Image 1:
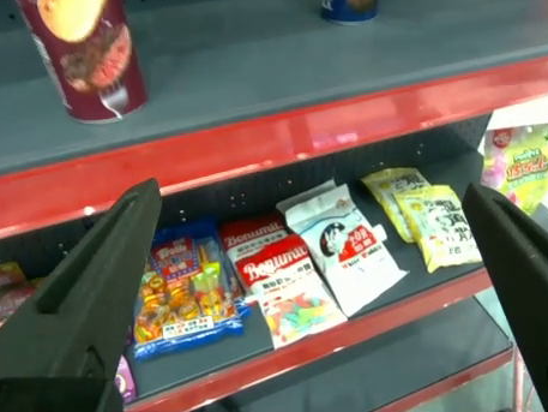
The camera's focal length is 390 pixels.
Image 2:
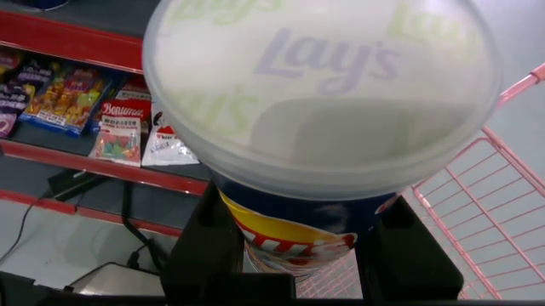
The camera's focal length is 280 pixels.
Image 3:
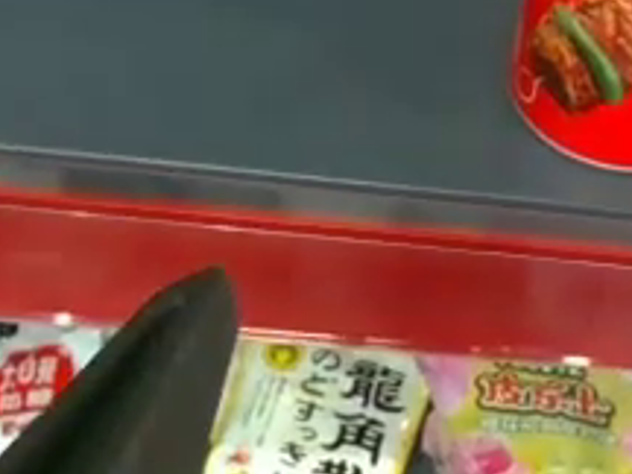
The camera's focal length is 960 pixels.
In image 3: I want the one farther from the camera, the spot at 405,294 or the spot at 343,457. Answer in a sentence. Given the spot at 405,294 and the spot at 343,457, the farther one from the lens is the spot at 343,457.
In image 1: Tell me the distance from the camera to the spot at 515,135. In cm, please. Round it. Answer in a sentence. The depth at the spot at 515,135 is 67 cm.
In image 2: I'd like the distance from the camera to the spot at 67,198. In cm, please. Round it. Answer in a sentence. From the lens, the spot at 67,198 is about 104 cm away.
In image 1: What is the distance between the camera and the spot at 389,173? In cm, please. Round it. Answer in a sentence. The spot at 389,173 lies at roughly 85 cm from the camera.
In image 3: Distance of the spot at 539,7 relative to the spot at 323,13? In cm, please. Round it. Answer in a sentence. The actual distance between the spot at 323,13 and the spot at 539,7 is close to 8 cm.
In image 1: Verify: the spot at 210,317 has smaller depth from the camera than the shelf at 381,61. nope
